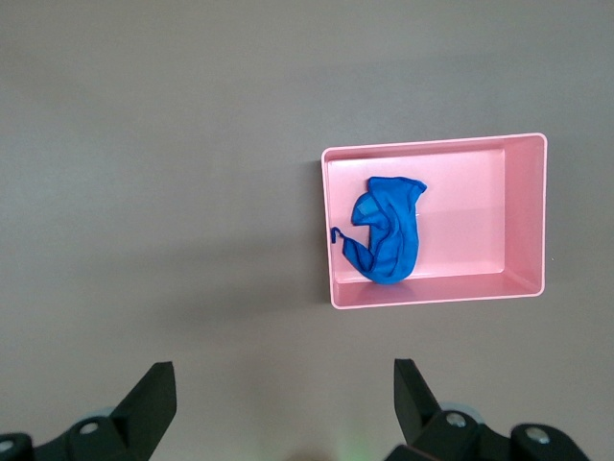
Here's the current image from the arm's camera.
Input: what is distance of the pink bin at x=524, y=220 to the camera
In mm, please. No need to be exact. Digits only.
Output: 581
